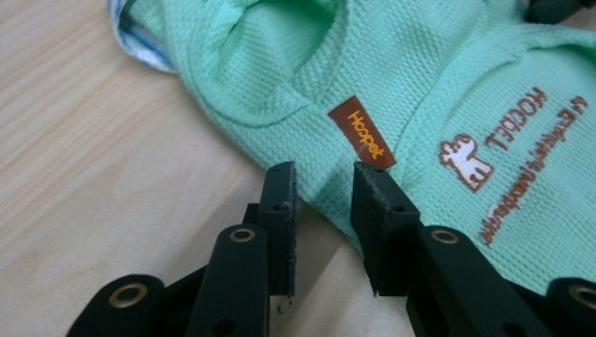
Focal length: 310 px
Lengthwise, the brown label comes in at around 1.1 in.
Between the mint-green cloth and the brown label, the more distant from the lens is the mint-green cloth.
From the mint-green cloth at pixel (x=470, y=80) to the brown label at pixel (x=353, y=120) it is 2.6 in.
